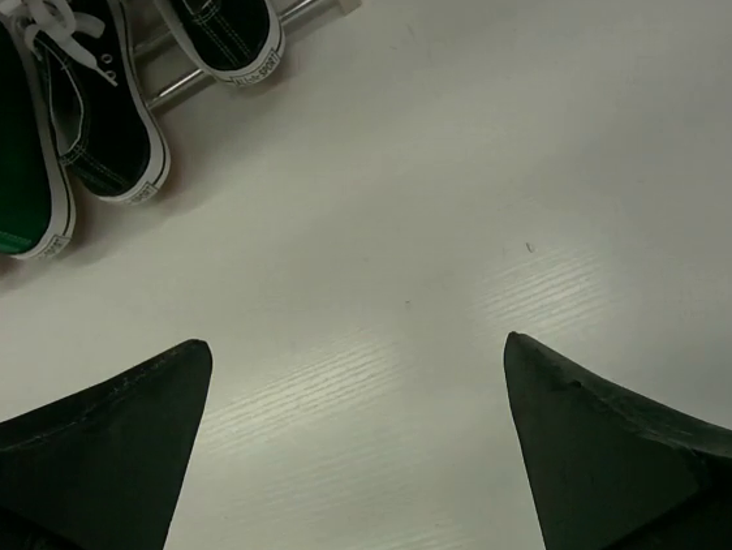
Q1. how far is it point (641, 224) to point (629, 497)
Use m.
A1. about 0.301m

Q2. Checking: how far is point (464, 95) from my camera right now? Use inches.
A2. about 15.0in

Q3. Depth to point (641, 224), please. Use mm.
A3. about 333mm

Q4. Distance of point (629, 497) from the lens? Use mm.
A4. about 75mm

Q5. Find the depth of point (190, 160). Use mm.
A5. about 430mm

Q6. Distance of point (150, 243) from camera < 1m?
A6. yes

